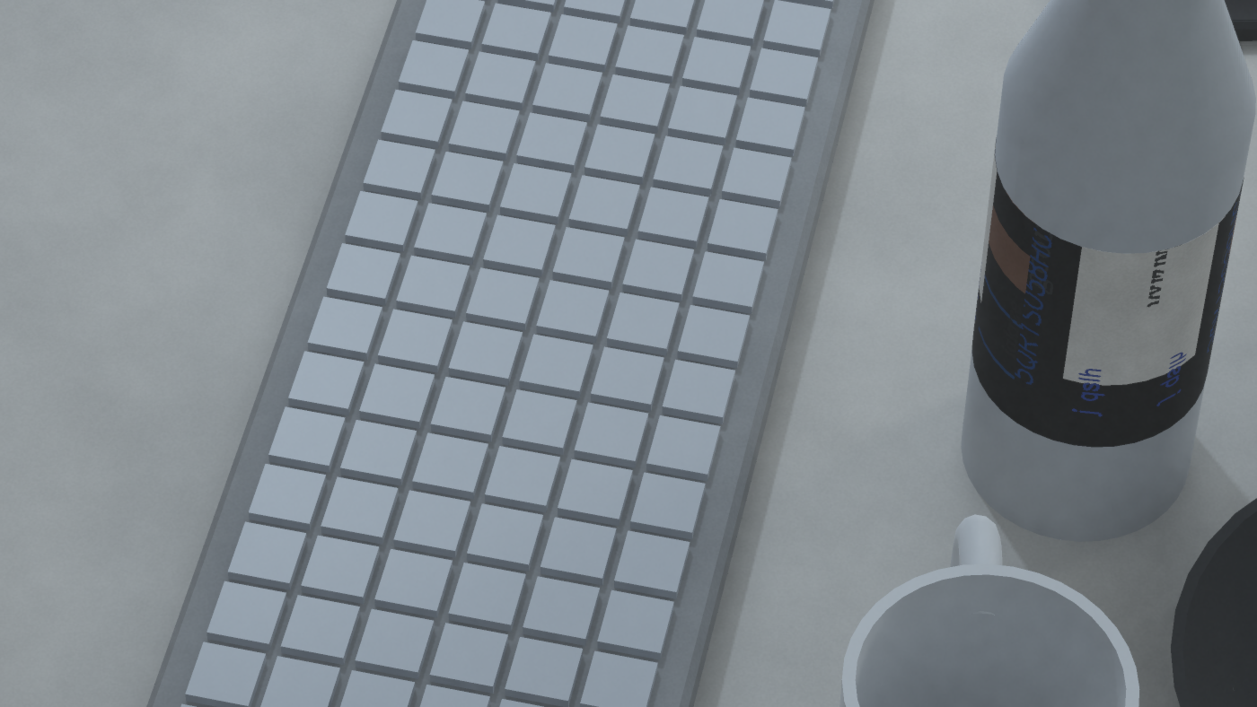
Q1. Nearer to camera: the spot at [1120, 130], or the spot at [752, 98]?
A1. The spot at [1120, 130] is closer to the camera.

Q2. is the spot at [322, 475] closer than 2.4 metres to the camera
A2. yes

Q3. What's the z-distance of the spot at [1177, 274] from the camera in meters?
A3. About 1.013 metres.

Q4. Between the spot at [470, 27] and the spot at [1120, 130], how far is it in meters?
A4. ~0.260 metres

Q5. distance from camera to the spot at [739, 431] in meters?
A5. Somewhere near 1.096 metres.

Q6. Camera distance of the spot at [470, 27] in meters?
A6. It's roughly 1.181 metres from the lens.

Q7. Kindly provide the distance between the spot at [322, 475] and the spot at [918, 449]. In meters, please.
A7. About 0.157 metres.

